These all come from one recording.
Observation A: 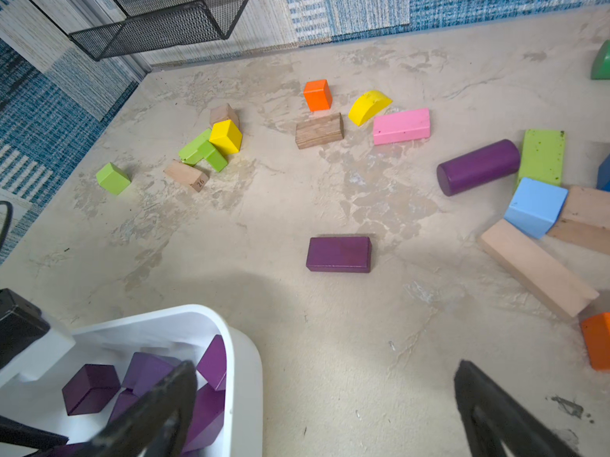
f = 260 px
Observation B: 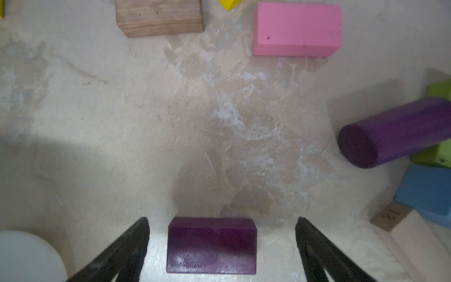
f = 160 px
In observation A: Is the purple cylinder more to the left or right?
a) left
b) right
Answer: b)
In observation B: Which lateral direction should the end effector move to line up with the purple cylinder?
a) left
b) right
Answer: b)
